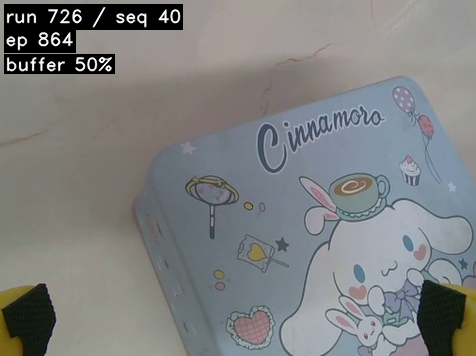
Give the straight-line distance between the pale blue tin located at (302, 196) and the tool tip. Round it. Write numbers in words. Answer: nine centimetres
